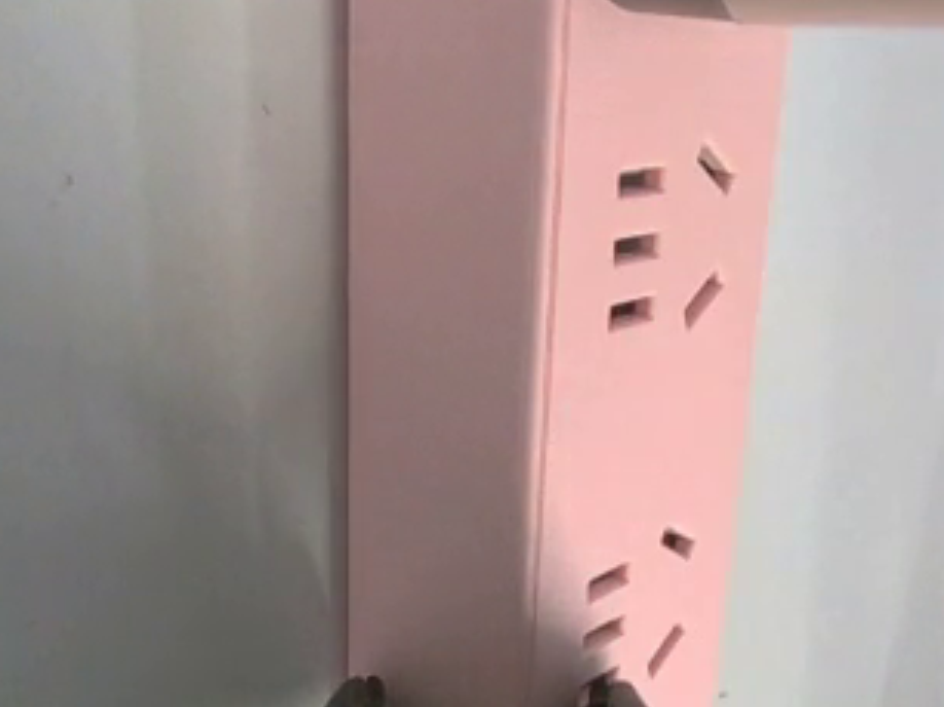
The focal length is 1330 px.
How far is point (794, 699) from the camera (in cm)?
28.6
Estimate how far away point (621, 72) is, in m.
0.120
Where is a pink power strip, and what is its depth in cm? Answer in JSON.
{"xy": [566, 121], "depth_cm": 11.6}
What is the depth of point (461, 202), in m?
0.124
